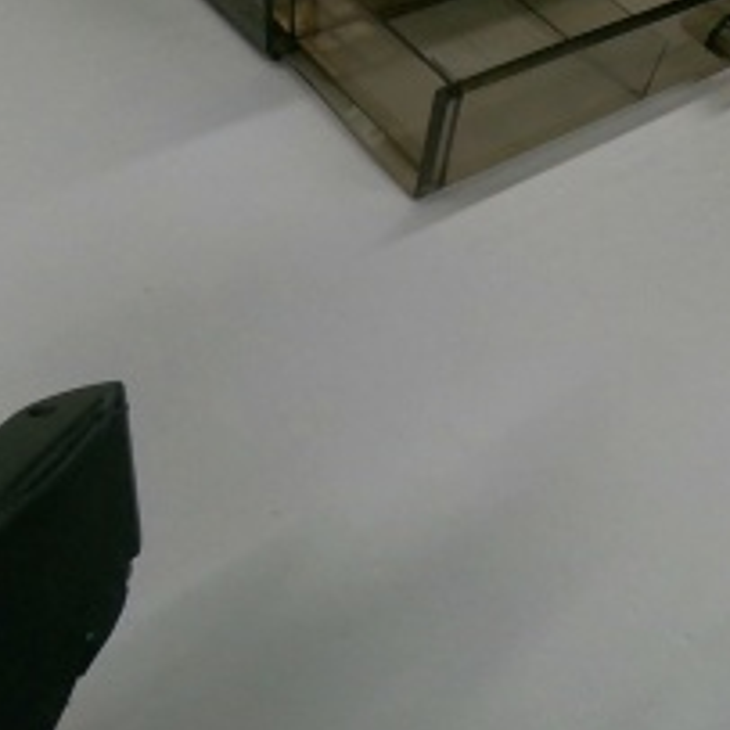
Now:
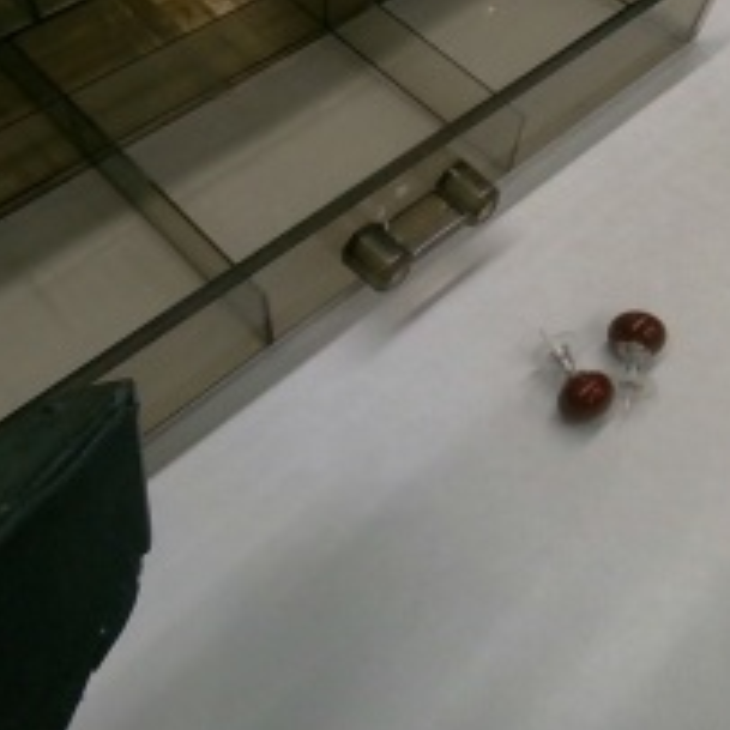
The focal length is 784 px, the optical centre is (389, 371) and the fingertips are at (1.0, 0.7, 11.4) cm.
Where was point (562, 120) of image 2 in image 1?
out of view
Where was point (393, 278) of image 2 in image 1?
out of view
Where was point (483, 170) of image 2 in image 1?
out of view
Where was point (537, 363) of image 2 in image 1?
out of view
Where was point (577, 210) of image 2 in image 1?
out of view
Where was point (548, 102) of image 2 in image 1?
out of view
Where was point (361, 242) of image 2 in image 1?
[720, 31]
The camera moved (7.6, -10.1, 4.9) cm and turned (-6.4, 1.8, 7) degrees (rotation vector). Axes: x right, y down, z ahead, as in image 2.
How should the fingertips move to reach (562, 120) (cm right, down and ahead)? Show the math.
Same point in image 1: out of view, so can't triangulate
Depth ≈ 18.5 cm
Right of the camera = (x - centre x) * depth / focal length = (562 - 389) * 18.5 / 784 = 4.1 cm
Down from the camera = (y - centre y) * depth / focal length = (120 - 371) * 18.5 / 784 = -5.9 cm
Offset = (right, down, depth) - fingertips = (4.1, -5.9, 18.5) - (1.0, 0.7, 11.4) = (3.1, -6.6, 7.1) cm
Between the fingers? no
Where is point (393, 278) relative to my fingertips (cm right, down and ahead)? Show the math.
Same point in image 1: out of view, so can't triangulate
Depth ≈ 14.8 cm
Right of the camera = (x - centre x) * depth / focal length = (393 - 389) * 14.8 / 784 = 0.1 cm
Down from the camera = (y - centre y) * depth / focal length = (278 - 371) * 14.8 / 784 = -1.8 cm
Offset = (right, down, depth) - fingertips = (0.1, -1.8, 14.8) - (1.0, 0.7, 11.4) = (-0.9, -2.5, 3.4) cm
Between the fingers? no
